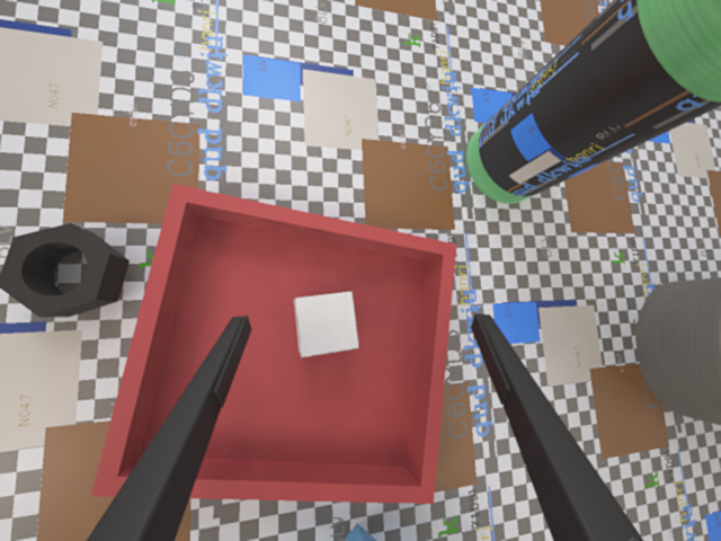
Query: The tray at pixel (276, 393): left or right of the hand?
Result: left
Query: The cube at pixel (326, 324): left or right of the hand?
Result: left
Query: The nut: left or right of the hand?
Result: left
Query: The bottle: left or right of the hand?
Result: right
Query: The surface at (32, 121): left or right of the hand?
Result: left
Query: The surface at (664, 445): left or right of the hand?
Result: right
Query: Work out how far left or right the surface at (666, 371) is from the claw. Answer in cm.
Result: 21.8 cm to the right
